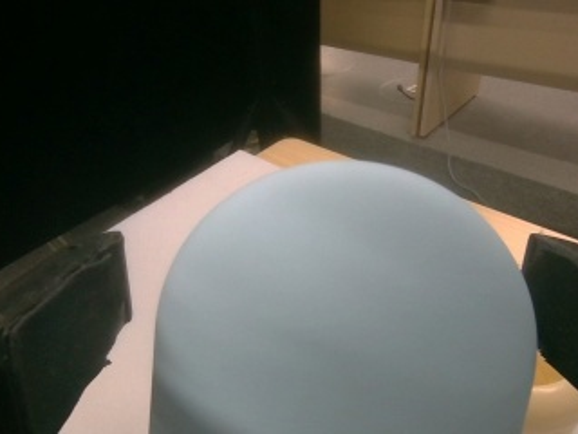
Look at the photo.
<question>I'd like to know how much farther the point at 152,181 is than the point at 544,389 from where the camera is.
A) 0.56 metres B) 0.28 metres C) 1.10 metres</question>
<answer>C</answer>
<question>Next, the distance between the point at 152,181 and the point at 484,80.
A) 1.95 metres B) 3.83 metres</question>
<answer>A</answer>
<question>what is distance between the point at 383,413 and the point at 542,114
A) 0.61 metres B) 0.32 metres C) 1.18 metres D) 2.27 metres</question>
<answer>D</answer>
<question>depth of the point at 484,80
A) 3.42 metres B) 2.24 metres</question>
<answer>B</answer>
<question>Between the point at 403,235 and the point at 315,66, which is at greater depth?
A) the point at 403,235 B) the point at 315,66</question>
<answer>B</answer>
